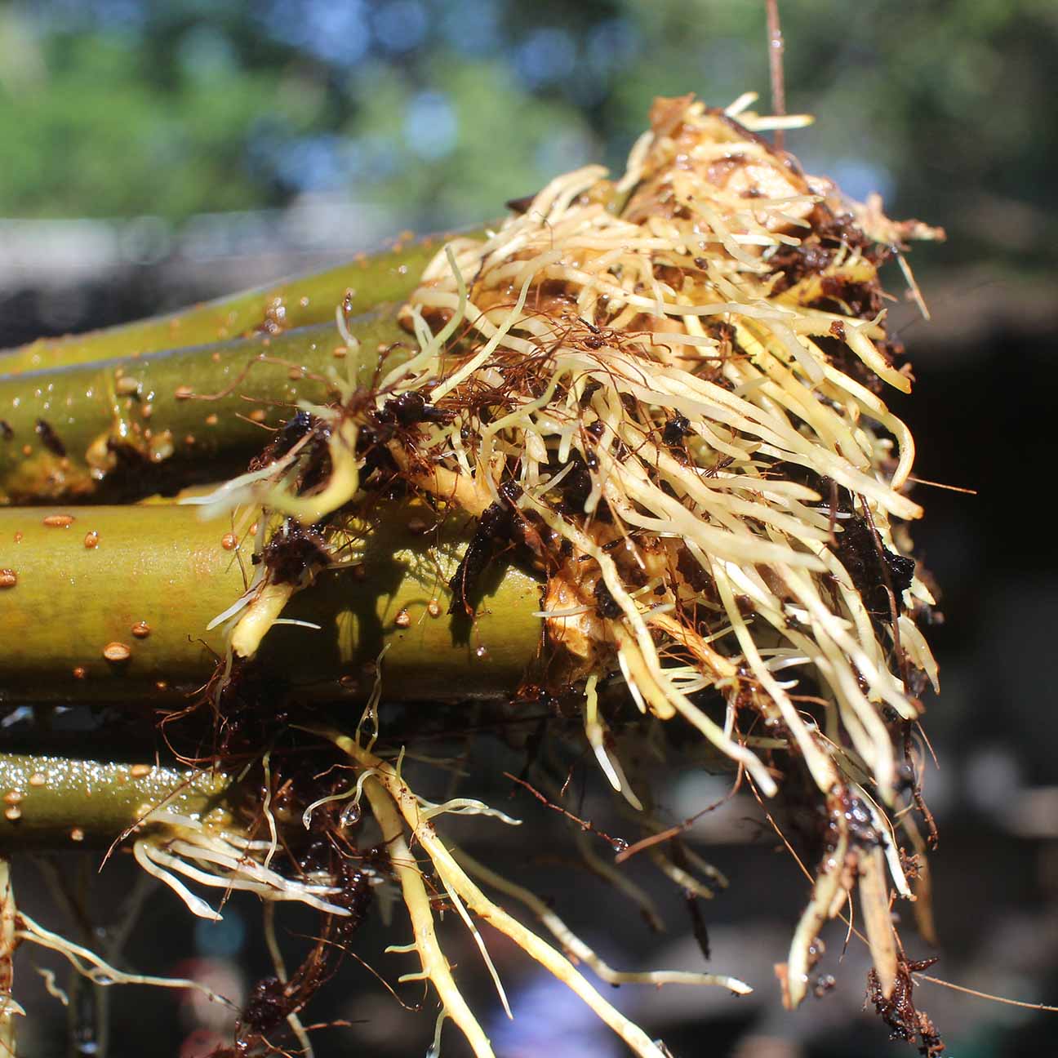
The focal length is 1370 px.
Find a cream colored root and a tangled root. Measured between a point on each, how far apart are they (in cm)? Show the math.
Cream colored root: at (581, 946), depth ≈ 11.3 cm
Tangled root: at (667, 496), depth ≈ 9.9 cm
Gap across the image ≈ 3.7 cm
Depth gap = 11.3 - 9.9 = 1.4 cm
Total distance = sqrt(gap across the image^2 + depth gap^2) = sqrt(3.7^2 + 1.4^2) = 4.0 cm
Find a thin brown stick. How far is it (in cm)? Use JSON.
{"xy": [567, 814], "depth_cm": 10.5}
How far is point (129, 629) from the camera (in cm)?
10.5
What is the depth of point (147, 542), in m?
0.106
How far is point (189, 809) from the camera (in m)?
0.110
